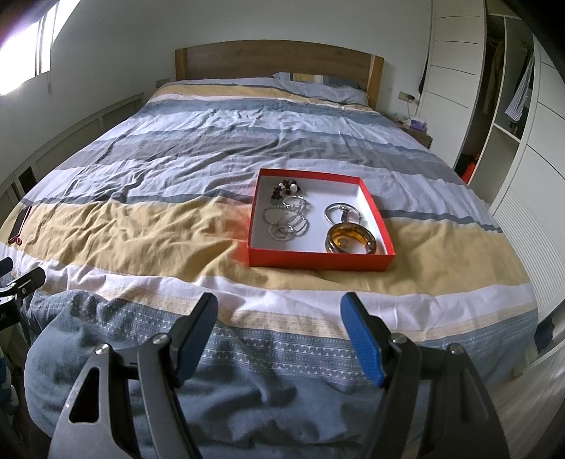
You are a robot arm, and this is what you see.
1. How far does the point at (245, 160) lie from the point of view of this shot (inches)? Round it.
20 inches
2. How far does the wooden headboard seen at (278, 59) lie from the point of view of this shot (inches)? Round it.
54 inches
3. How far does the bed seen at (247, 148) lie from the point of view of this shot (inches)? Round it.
22 inches
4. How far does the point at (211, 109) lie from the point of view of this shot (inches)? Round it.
36 inches
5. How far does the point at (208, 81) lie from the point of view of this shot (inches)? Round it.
51 inches
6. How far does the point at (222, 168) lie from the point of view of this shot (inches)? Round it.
18 inches
